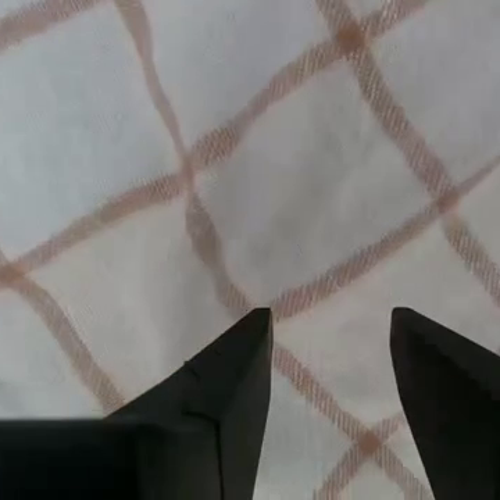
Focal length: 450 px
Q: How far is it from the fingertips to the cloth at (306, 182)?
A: Approx. 2in.
